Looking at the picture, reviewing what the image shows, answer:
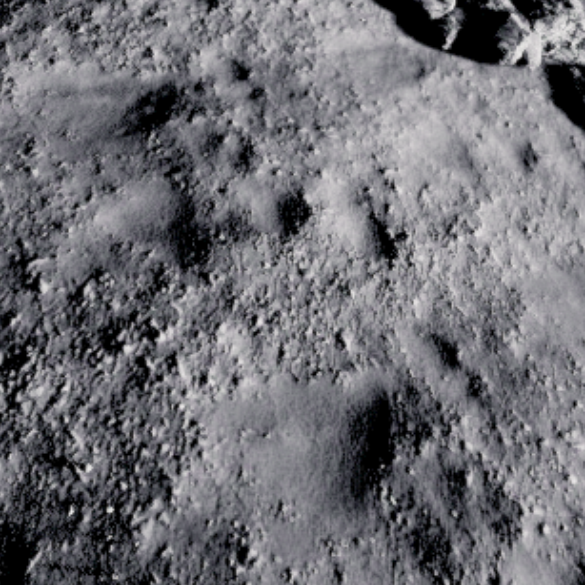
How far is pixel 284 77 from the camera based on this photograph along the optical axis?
25.3 feet

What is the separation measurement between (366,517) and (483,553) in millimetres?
933

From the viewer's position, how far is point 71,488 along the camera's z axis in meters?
3.97

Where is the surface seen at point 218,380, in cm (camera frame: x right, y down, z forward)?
(-62, 71, 486)

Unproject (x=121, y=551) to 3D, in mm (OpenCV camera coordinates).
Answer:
(-1120, 1676, 3824)

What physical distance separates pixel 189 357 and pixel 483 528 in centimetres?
264

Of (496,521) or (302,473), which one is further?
(496,521)

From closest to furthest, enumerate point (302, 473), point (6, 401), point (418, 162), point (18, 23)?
1. point (6, 401)
2. point (302, 473)
3. point (18, 23)
4. point (418, 162)

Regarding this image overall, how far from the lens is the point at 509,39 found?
9.59 meters

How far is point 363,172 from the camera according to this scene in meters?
7.08

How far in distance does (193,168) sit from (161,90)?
1.26 m

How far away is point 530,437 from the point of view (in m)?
5.61

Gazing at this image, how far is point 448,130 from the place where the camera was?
8.31 m

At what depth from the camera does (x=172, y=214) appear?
5.75 m

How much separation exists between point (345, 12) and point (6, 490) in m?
7.87

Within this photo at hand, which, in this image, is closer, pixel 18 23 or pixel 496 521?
pixel 496 521

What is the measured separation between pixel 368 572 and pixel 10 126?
508 centimetres

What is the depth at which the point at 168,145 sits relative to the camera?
6302 mm

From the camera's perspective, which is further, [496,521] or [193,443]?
[496,521]

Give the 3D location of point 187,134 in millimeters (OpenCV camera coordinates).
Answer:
(-1150, -1693, 6500)

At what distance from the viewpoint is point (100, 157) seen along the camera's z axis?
590 centimetres

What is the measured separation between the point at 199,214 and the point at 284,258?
931 mm

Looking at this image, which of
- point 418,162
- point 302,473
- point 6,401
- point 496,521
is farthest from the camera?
point 418,162
